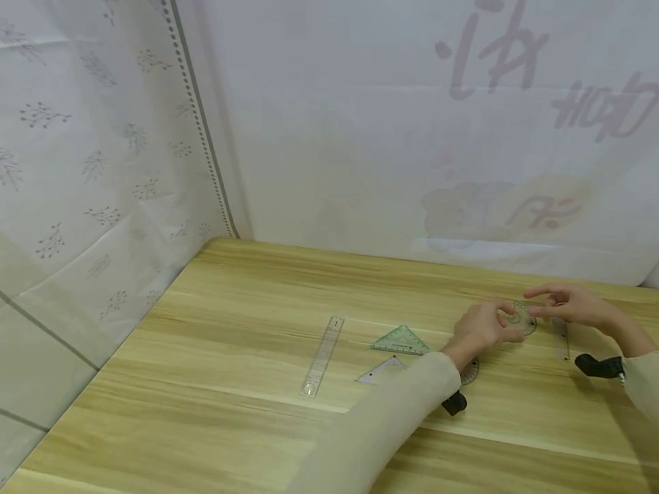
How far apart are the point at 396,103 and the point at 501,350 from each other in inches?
18.40

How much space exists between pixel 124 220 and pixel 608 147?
759 millimetres

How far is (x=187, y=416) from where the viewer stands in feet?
1.57

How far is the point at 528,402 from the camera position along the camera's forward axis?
0.46 metres

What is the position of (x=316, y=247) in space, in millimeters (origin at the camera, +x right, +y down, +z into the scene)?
(-27, 2, 710)

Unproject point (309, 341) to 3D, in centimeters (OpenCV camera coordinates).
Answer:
(-3.4, 18.0, 55.6)

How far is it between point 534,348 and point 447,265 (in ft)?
0.76

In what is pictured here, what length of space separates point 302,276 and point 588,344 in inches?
21.25

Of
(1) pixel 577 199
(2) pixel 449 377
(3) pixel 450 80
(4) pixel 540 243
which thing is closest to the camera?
(2) pixel 449 377

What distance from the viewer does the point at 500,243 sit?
61.8 cm

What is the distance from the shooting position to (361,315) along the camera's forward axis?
0.59 metres

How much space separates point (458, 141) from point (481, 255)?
0.905 feet

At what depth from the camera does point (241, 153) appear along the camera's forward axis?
0.57 meters

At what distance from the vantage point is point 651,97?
402mm

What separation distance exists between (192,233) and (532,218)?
670 millimetres

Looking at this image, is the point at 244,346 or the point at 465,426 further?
the point at 244,346

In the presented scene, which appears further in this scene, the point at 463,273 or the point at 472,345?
the point at 463,273

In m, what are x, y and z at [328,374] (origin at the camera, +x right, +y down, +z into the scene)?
(0.000, 0.225, 0.512)

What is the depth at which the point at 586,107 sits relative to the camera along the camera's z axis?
425mm

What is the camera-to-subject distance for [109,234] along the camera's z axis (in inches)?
19.99

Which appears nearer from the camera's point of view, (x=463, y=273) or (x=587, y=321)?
(x=587, y=321)

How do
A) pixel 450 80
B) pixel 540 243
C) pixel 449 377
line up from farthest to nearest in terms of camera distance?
pixel 540 243 > pixel 450 80 > pixel 449 377

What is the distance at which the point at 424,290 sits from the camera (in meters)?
0.62
